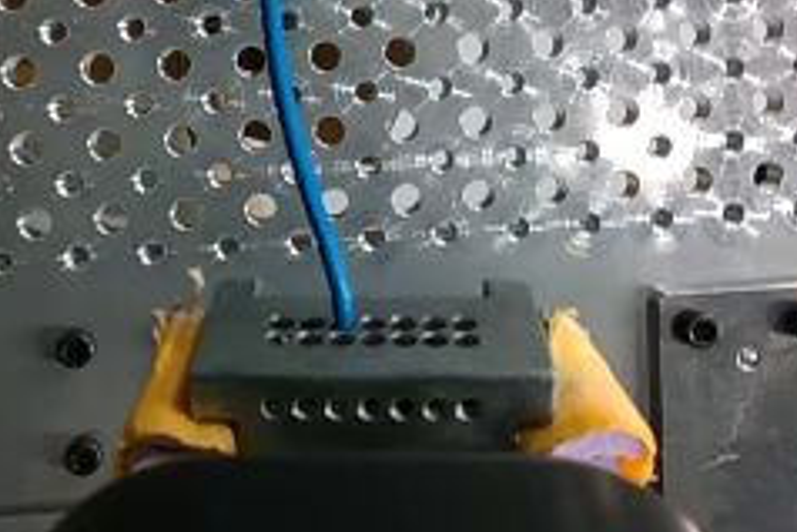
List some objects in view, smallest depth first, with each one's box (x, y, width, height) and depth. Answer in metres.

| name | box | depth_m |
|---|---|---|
| black screw | [54, 328, 43, 40] | 0.272 |
| black screw | [673, 311, 47, 40] | 0.278 |
| black screw | [64, 432, 43, 46] | 0.278 |

